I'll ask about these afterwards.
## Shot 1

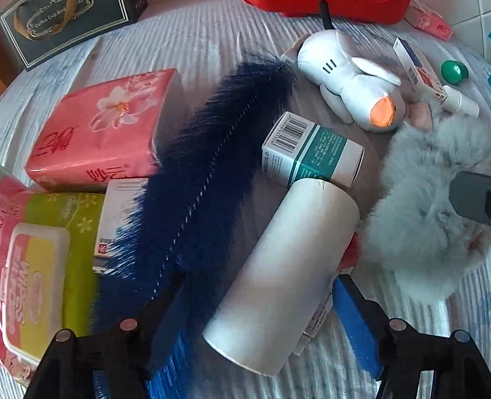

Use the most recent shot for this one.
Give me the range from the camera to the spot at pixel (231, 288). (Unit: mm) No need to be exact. Roughly 117 mm.
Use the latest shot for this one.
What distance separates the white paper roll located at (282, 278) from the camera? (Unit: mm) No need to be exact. Depth: 108 mm.
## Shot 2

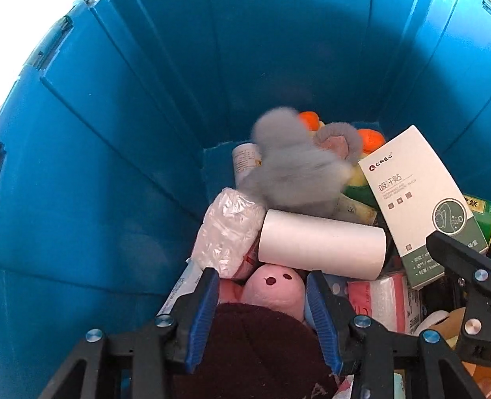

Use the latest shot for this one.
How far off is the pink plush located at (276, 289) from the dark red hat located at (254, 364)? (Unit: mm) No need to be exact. That's roughly 68 mm.
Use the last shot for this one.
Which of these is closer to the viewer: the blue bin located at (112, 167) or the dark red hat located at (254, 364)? The dark red hat is nearer the lens.
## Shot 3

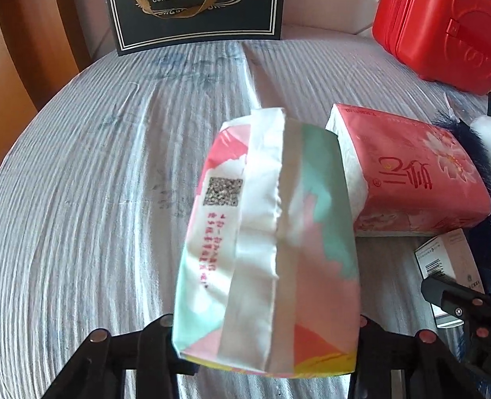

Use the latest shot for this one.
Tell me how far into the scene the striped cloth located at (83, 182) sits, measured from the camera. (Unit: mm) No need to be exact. Looks like 176 mm.
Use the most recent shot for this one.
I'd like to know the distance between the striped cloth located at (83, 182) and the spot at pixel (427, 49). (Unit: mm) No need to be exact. About 462 mm, straight-line.
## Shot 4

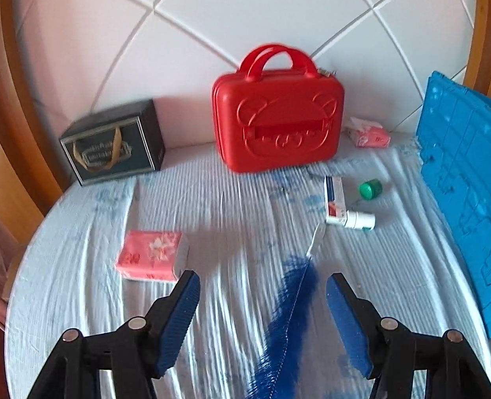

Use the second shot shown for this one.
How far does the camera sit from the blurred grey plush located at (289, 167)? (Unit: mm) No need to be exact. About 183 mm.
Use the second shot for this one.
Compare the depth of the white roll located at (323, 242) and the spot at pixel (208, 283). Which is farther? That's the white roll located at (323, 242).
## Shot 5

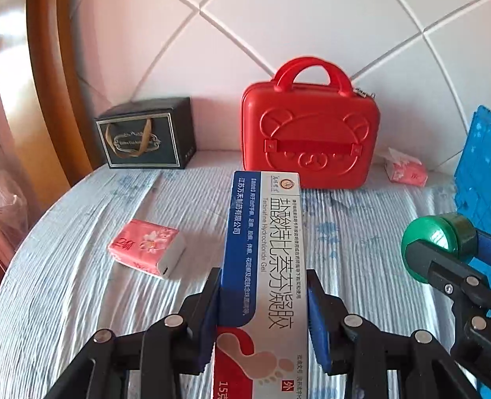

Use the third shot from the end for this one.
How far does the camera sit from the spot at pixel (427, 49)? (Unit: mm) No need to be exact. I'd estimate 233 mm.
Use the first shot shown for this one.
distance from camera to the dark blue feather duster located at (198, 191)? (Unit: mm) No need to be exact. 138 mm from the camera.
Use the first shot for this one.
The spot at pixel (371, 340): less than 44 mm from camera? no
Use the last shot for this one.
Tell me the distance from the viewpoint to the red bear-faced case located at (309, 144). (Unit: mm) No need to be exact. 469 mm, roughly.
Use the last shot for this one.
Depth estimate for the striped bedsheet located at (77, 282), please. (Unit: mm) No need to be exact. Maybe 374 mm.
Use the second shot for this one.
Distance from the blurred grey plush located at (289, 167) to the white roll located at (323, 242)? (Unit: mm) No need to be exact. The distance is about 63 mm.
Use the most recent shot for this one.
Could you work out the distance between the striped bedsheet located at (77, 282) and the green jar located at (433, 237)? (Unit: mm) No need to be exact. It comes to 534 mm.
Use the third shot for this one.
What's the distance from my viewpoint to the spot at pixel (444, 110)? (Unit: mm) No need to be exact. Estimated at 252 mm.
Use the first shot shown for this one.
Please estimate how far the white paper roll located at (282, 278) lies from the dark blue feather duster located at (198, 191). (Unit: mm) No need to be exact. Straight line: 67 mm.
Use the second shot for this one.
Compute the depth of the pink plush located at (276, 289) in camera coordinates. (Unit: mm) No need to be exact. Somewhere near 174 mm.
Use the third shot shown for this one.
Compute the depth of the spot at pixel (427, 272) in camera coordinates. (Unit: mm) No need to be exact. Roughly 126 mm.
